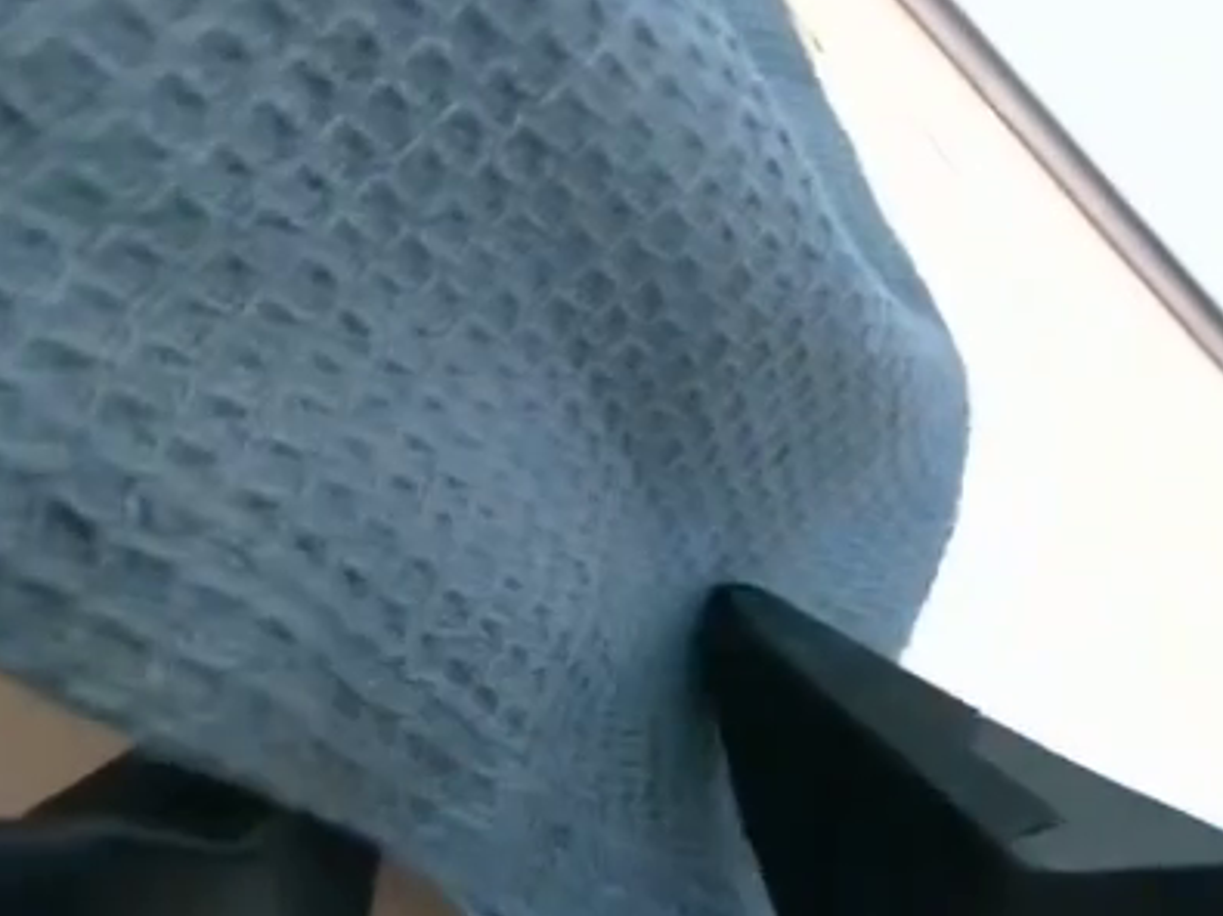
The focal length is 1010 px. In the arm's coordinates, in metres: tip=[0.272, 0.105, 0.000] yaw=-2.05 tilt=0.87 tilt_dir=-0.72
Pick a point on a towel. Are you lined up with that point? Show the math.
Towel: at (255, 289)
Spot straight below the gripper: (568, 614)
Error right in the image: about -0.038 m
Error up in the image: about 0.007 m
Image right, in the arm's axes = (cos(yaw), sin(yaw)) = (cos(-2.05), sin(-2.05)) = (-0.461, -0.887)
Image up, in the arm's axes = (-sin(yaw), cos(yaw)) = (0.887, -0.461)
Move = error right * image right + error up * image up = -0.038 * (-0.461, -0.887) + 0.007 * (0.887, -0.461) = (0.024, 0.030) m
New position = tip + move = (0.272, 0.105) + (0.024, 0.030) = (0.296, 0.135) m
Distance to move = sqrt(0.024^2 + 0.030^2) = 0.038 m
Lined up (within 0.02 m)? 0.038 >= 0.02, so no
